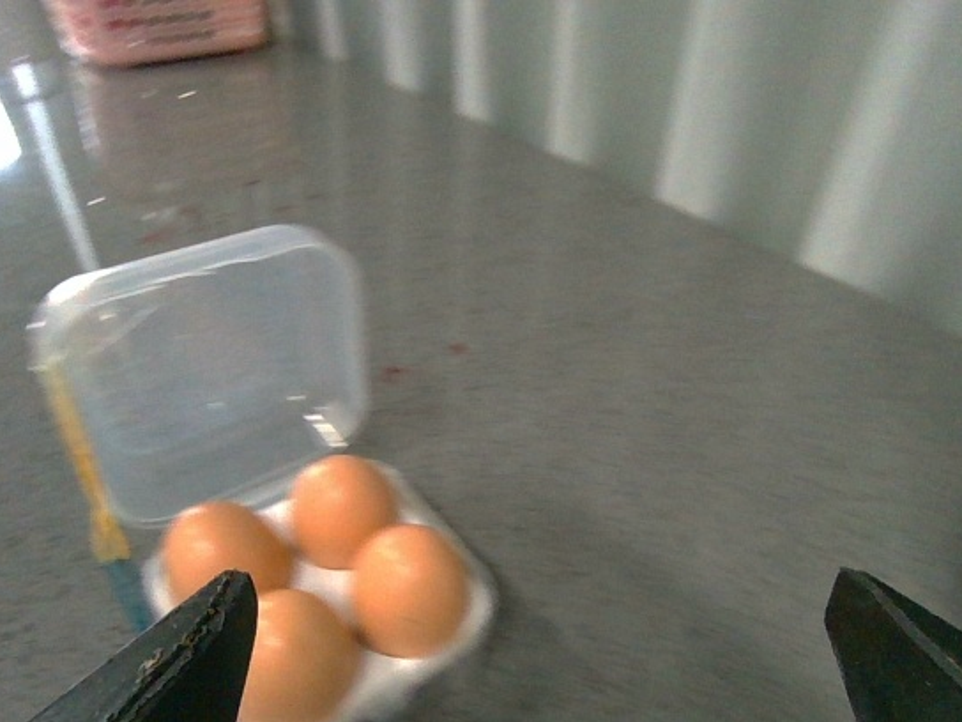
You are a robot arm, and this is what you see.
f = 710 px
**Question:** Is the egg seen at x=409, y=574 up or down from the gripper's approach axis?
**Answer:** down

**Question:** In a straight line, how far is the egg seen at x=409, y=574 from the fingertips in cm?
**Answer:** 13.2

